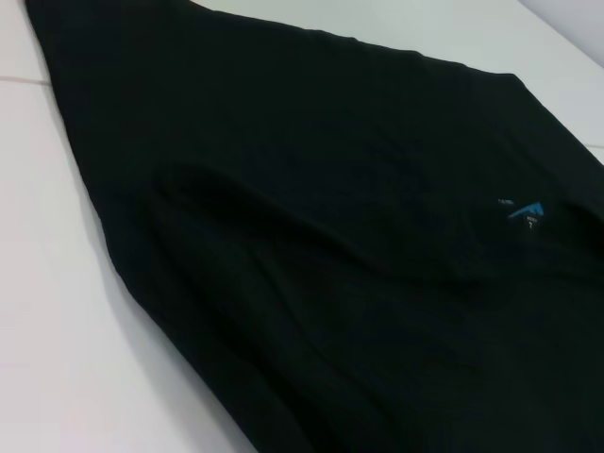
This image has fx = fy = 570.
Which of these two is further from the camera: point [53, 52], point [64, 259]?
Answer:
point [53, 52]
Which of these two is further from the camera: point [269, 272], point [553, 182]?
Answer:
point [553, 182]
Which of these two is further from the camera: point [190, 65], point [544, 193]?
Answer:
point [544, 193]
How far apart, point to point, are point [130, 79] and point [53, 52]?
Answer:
4 centimetres
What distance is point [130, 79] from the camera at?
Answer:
34 centimetres
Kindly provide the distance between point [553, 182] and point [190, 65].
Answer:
31 centimetres
